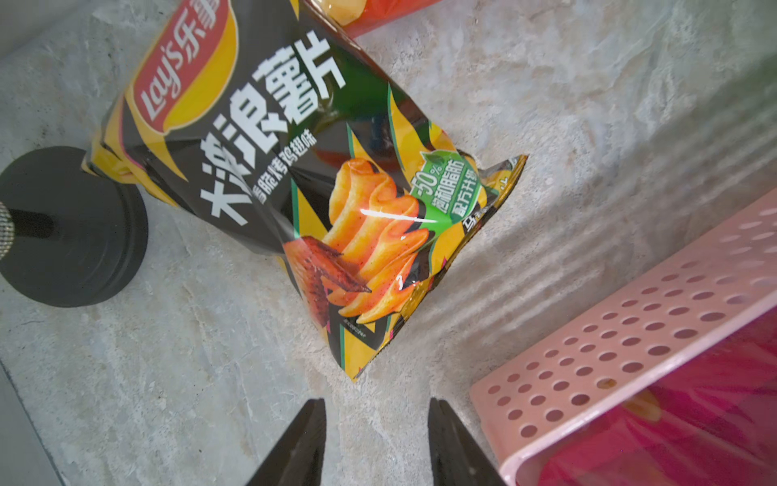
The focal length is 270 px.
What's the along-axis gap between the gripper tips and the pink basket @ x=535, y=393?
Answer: 0.04 m
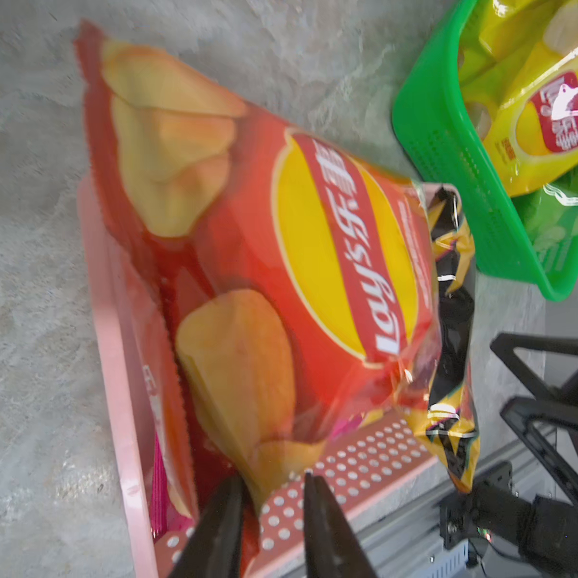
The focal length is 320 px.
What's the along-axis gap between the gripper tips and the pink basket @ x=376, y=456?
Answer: 0.15 m
